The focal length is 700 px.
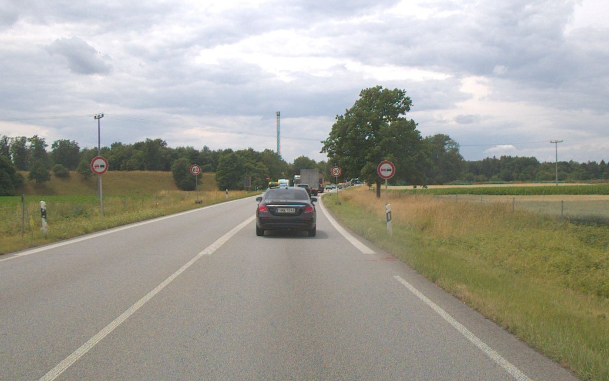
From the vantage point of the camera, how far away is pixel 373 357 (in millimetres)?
6288

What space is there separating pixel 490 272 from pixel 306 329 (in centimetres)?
565

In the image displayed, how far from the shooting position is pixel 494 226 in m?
25.8

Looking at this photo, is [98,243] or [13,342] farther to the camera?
[98,243]

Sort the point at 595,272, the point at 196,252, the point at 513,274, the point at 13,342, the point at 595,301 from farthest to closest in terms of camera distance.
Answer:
the point at 196,252 > the point at 595,272 > the point at 513,274 > the point at 595,301 > the point at 13,342

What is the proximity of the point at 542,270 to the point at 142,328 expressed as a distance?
30.7 ft

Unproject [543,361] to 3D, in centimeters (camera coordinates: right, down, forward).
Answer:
(208, 142, 616)

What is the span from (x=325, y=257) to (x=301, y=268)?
6.84ft

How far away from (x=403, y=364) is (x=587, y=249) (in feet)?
43.4

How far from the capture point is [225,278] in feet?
37.4

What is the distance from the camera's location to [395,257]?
48.6 ft

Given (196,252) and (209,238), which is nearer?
(196,252)

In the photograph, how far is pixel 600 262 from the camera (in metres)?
15.5

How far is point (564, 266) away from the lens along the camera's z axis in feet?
49.5

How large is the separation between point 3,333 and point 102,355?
150cm

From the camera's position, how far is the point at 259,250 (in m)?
16.4

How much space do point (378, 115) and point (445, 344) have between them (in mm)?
68191

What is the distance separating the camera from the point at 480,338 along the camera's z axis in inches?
279

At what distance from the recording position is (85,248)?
16790mm

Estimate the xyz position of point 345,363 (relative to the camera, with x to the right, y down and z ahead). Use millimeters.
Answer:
(357, 1422, 6093)

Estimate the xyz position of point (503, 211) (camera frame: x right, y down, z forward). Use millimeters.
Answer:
(8250, 843, 29207)

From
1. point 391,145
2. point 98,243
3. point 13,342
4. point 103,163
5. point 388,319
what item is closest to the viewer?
point 13,342

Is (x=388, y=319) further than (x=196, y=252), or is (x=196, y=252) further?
(x=196, y=252)
